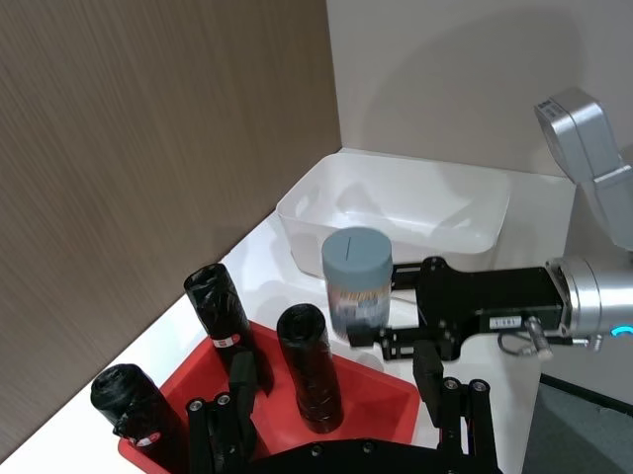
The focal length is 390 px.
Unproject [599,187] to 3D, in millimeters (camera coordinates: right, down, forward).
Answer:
(177, -28, 242)

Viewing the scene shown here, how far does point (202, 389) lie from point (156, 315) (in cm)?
17.0

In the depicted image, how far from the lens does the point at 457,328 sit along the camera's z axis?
26.0 centimetres

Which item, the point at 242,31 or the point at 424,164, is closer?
the point at 242,31

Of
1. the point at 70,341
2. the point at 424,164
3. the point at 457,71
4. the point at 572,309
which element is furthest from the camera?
the point at 457,71

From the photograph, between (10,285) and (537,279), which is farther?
(10,285)

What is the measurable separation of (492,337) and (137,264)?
1.555ft

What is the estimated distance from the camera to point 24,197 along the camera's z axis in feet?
1.300

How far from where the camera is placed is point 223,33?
54.9 cm

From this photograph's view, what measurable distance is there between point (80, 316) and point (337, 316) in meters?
0.354

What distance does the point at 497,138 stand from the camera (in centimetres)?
73.2

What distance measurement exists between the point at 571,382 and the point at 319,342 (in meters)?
1.006

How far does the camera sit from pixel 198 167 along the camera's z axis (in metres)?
0.573

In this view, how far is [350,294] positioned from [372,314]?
0.089ft

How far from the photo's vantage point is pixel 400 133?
81.5cm

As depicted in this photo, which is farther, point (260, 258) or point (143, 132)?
point (260, 258)

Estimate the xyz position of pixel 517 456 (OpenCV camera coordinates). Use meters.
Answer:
(0.197, 0.222, 0.380)

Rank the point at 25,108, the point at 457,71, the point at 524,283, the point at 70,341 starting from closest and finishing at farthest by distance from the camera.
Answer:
the point at 524,283 < the point at 25,108 < the point at 70,341 < the point at 457,71

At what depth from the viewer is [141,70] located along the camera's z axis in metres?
0.467

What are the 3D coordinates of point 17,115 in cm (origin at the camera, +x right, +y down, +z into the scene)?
(-29.3, -11.4, 37.7)

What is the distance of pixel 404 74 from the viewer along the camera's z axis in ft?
2.407

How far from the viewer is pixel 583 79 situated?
612mm

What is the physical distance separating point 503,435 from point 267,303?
34.4 cm
